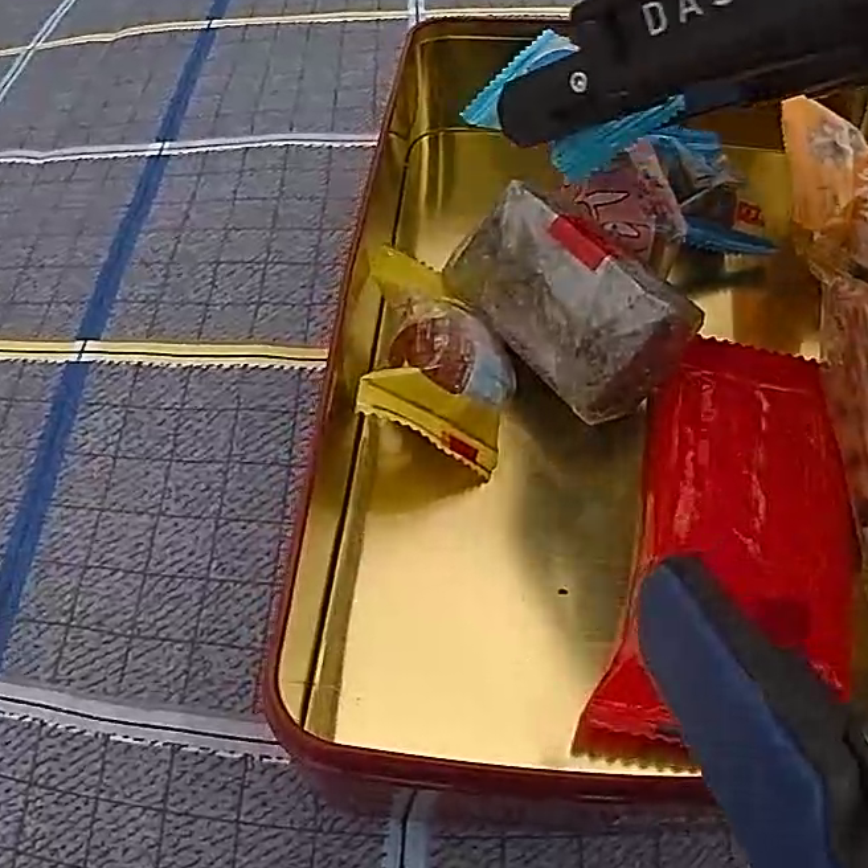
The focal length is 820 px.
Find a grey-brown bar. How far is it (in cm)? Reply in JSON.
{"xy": [570, 301], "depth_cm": 19.4}
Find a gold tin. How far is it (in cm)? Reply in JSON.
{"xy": [459, 598], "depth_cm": 17.9}
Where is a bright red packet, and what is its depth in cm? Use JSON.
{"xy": [742, 491], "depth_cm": 17.1}
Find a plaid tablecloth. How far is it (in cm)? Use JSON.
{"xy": [54, 254], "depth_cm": 28.2}
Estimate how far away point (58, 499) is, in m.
0.211
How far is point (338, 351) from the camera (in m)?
0.170
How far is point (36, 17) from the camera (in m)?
0.446
